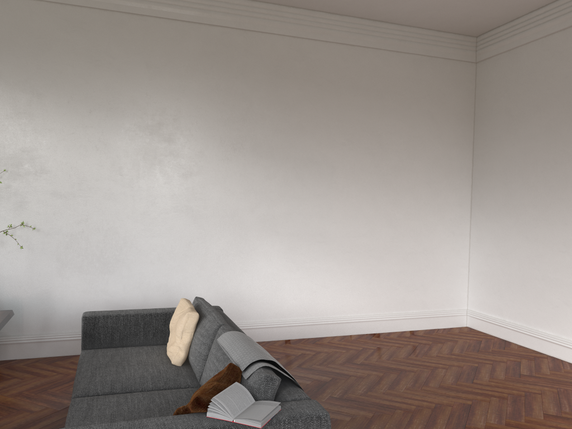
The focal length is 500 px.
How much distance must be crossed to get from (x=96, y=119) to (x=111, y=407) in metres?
3.31

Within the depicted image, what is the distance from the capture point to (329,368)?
5000mm

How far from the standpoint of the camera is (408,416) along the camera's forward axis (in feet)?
12.7

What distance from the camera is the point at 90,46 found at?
5194 mm

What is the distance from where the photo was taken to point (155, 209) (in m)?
5.49

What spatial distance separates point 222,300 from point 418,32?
425cm

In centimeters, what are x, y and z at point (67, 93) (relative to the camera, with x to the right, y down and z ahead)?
(-227, -137, 514)

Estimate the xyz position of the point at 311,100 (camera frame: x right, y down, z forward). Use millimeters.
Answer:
(317, -1525, 6040)

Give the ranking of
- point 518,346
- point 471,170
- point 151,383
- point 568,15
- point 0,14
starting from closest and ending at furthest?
point 151,383 < point 0,14 < point 568,15 < point 518,346 < point 471,170

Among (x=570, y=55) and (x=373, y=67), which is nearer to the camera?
(x=570, y=55)

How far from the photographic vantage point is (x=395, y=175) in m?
6.48

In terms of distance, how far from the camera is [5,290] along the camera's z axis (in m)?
5.03

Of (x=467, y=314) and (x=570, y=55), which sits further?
(x=467, y=314)

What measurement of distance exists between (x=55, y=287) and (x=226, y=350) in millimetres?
3000

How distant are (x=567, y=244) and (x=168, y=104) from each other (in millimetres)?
4654

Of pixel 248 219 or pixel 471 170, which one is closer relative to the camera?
pixel 248 219

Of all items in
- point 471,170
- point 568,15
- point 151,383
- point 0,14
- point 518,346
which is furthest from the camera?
point 471,170

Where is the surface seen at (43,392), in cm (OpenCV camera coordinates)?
(-205, 142, 419)

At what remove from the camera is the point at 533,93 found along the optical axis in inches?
232

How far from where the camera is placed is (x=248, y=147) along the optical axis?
5.80 meters

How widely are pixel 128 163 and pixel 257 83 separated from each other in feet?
5.72

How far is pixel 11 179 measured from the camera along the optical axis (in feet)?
16.4

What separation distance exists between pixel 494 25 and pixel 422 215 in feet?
8.48
